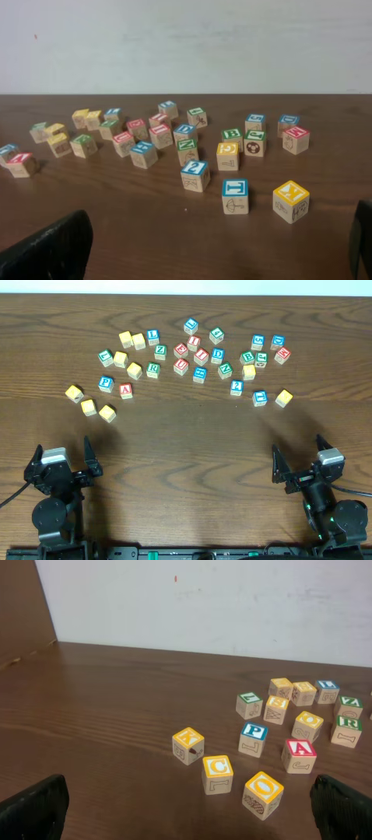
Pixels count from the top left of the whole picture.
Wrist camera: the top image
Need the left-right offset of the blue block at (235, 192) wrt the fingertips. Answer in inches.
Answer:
right 0.9
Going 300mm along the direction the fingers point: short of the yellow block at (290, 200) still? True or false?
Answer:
False.
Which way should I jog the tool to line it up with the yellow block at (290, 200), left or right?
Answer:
right
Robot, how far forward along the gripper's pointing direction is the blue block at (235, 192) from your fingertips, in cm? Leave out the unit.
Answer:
17.6
